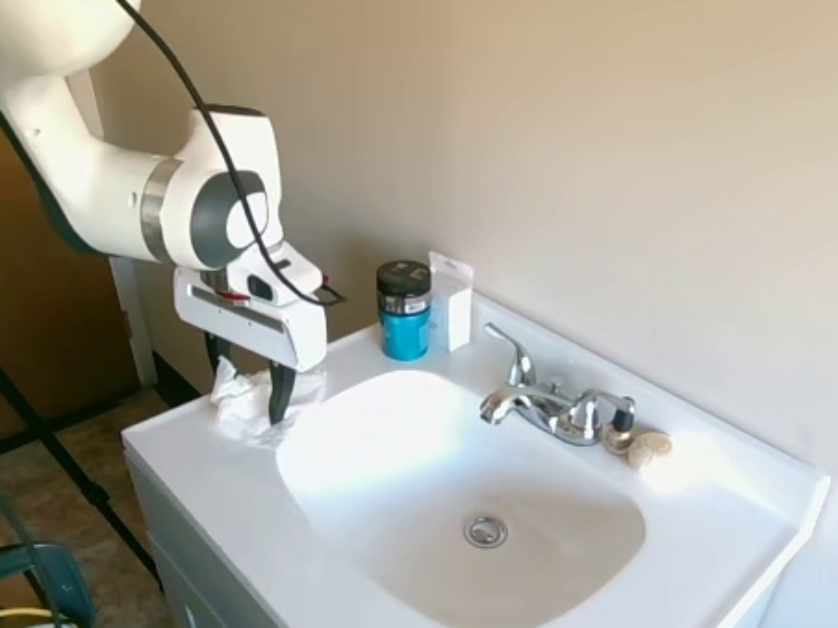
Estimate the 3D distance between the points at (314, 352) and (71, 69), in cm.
35.6
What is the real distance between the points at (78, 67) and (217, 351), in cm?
41.1
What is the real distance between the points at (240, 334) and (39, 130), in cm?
28.7
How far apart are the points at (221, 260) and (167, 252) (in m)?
0.044
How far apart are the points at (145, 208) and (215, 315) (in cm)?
20.9
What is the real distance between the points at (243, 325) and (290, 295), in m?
0.093
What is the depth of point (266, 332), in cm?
76.2
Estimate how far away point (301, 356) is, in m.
0.745
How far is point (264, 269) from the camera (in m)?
0.722
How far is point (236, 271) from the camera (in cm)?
71.6
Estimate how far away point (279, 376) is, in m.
0.793
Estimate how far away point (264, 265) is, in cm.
72.5
